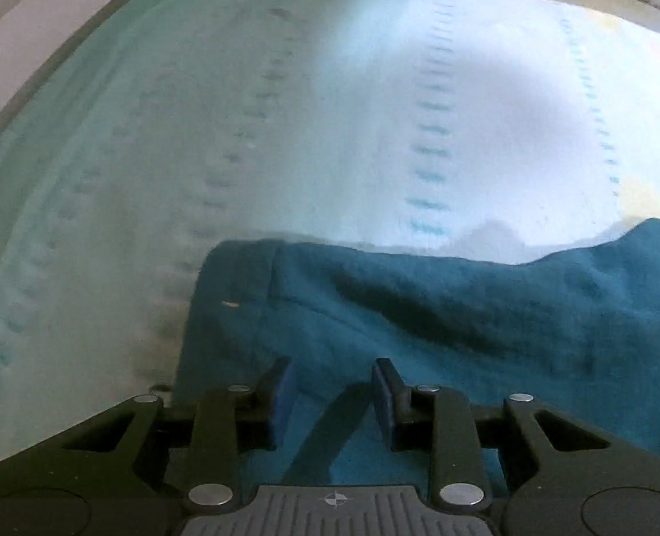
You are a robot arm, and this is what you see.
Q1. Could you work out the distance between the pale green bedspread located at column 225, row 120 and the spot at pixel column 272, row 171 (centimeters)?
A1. ~7.7 cm

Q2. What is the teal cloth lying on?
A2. The teal cloth is on a pale fabric with rows of blue marks.

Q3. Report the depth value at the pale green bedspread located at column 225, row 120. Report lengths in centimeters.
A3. ~32.8 cm

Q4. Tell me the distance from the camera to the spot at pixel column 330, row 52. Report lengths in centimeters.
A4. ~37.2 cm

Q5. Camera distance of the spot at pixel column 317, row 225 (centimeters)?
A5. ~26.8 cm

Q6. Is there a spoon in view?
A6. No, there isn't.

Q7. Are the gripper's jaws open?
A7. Yes, they're apart.

